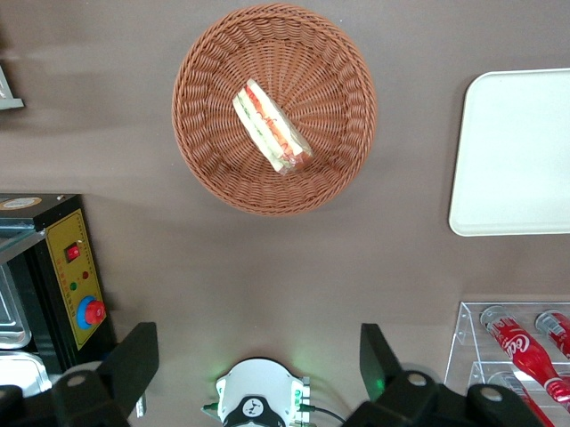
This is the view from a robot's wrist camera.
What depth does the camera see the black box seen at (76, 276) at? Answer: about 23.3in
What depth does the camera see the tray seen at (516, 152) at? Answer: about 21.8in
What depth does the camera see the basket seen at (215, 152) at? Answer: about 22.0in
